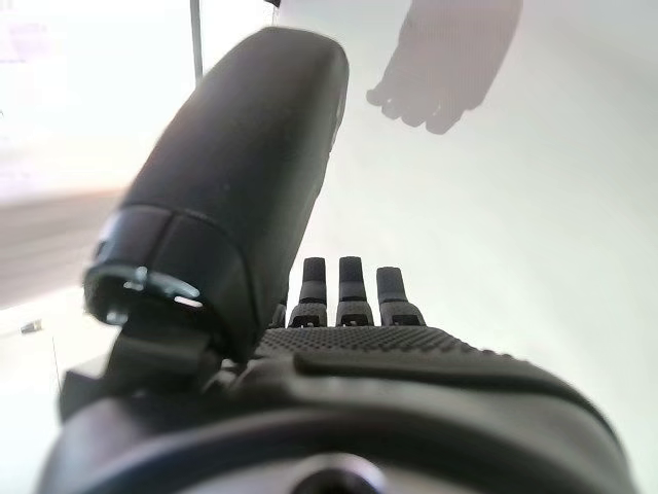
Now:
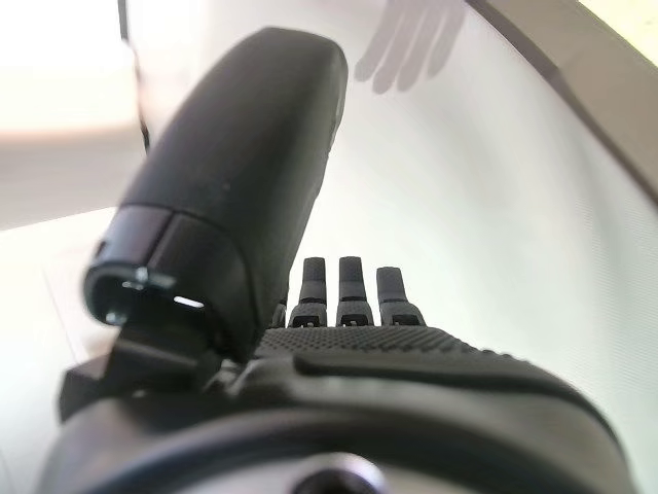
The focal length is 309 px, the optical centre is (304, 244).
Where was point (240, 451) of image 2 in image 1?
on the gripper
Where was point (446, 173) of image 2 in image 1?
[635, 136]
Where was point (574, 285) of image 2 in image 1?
out of view
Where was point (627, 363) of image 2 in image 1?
out of view
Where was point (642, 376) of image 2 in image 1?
out of view
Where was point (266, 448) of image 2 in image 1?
on the gripper
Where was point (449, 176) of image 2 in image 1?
[641, 139]
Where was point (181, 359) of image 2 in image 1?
on the gripper
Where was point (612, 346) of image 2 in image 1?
out of view
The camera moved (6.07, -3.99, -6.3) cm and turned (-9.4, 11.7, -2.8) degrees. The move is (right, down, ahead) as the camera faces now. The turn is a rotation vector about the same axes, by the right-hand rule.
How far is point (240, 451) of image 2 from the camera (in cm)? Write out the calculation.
Match in image 1: it moves with the camera, so can't triangulate
Depth by eye: about 4.7 cm
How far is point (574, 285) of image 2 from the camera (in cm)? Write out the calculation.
Match in image 1: out of view, so can't triangulate
Depth by eye: about 29.9 cm
